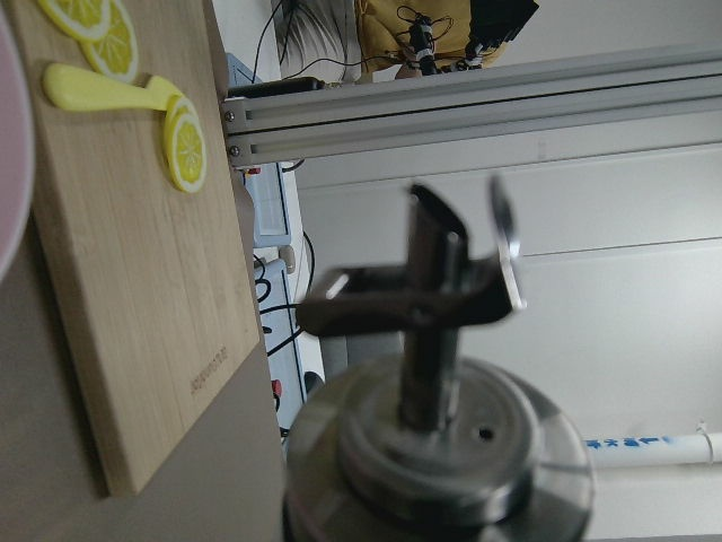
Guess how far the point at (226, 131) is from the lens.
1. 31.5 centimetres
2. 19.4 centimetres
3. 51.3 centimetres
3
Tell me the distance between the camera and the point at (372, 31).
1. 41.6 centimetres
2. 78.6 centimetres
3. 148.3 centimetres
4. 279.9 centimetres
3
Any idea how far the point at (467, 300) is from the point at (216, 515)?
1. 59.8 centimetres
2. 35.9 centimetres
2
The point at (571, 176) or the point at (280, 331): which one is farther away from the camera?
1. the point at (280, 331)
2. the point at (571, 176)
2
